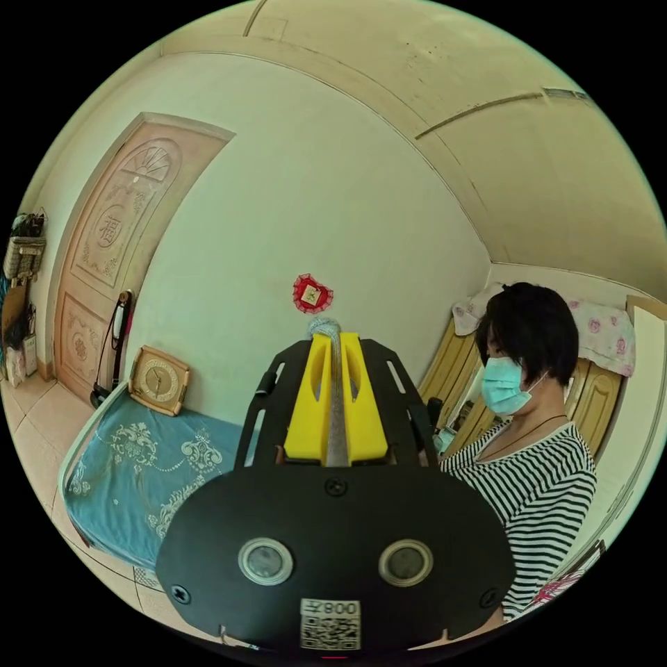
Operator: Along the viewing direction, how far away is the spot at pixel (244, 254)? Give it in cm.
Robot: 98.1 centimetres
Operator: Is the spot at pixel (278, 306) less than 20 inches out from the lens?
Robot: no
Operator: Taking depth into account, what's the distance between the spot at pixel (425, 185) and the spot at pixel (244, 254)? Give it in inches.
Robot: 64.7 inches
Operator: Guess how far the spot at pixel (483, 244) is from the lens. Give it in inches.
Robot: 70.1 inches
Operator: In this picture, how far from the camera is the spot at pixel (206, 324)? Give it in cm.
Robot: 98.0 centimetres
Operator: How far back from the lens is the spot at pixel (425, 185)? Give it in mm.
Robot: 1325 millimetres
